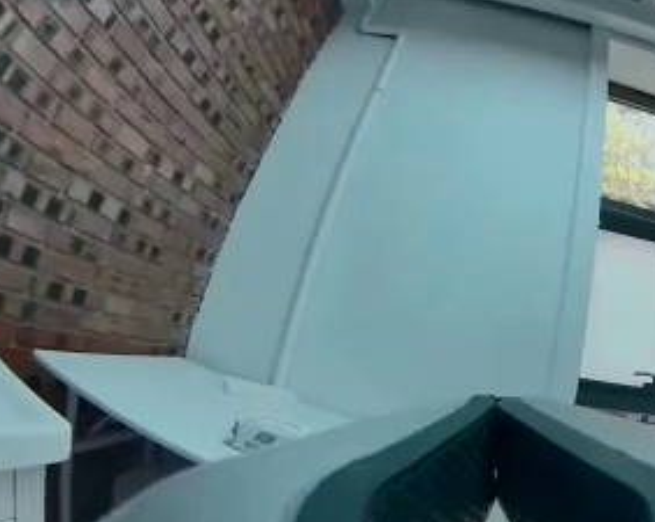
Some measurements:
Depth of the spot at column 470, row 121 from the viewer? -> Roughly 127.2 cm.
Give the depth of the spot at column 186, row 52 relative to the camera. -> Roughly 101.7 cm.
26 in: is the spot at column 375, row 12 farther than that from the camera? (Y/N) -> Y.
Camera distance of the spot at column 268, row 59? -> Roughly 133.4 cm.
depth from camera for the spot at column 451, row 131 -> Roughly 128.8 cm.
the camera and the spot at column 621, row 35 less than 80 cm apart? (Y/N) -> N.
